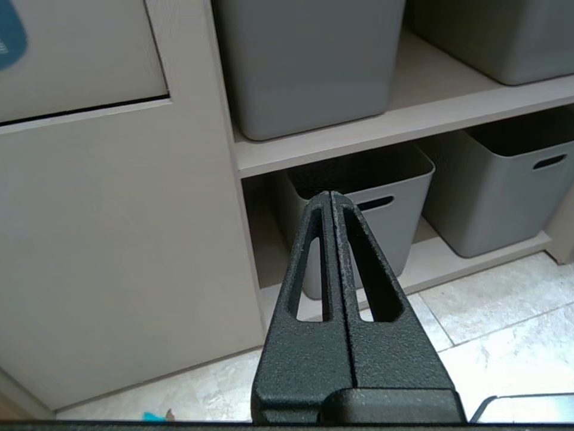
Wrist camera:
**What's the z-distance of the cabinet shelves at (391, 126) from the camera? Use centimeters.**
60.5cm

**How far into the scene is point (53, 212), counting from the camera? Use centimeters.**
46.9cm

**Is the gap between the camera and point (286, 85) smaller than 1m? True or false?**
true

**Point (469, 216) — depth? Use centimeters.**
81.9cm

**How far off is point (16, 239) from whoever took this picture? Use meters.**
0.479m

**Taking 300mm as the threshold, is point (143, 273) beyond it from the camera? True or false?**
true

